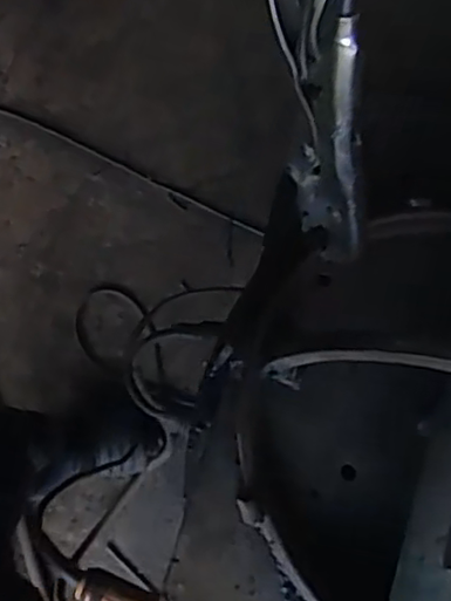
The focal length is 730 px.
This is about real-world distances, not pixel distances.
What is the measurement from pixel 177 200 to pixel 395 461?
981 millimetres

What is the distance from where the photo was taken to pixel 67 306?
1.232m

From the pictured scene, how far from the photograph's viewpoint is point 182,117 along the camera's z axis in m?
1.366

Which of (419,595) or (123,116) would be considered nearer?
(419,595)

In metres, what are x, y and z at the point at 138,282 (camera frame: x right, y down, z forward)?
(-0.153, -0.032, 1.278)

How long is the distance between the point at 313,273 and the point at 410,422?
8.8cm

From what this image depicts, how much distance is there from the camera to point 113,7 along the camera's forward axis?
4.884 ft

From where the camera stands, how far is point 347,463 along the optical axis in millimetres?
375

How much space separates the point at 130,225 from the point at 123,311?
0.159m

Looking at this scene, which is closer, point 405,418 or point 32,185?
point 405,418

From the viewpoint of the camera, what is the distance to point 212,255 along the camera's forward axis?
1.285 metres

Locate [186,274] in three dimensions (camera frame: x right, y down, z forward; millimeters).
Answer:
(-69, -47, 1284)

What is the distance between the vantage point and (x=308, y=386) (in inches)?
14.91

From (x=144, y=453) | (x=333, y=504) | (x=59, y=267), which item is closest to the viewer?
(x=333, y=504)

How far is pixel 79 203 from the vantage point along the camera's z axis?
50.65 inches

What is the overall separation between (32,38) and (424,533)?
1.309 m

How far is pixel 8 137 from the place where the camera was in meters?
1.293

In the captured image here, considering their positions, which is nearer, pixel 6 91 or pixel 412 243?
pixel 412 243

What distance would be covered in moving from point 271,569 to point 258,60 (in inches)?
45.96

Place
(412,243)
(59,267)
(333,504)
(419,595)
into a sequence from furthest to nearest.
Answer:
(59,267), (412,243), (333,504), (419,595)

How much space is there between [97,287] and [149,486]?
0.331m

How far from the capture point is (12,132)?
50.98 inches

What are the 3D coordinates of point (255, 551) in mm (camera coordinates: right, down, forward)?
(13, 114, 355)
